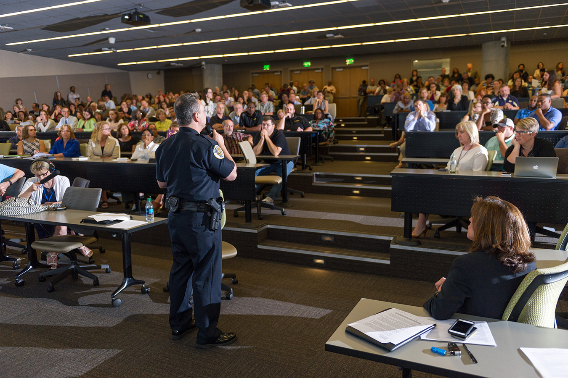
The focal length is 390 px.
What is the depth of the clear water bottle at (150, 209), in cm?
339.3
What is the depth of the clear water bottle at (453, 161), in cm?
371.9
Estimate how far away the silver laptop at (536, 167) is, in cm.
318.4
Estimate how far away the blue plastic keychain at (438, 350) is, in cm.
132.6
